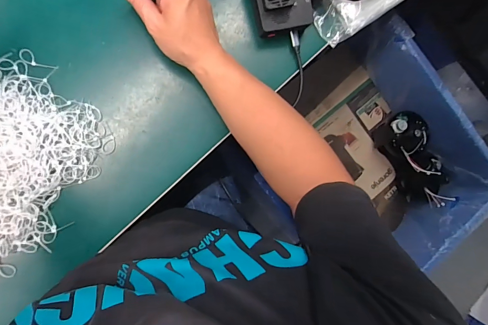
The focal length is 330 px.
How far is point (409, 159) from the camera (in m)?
0.761
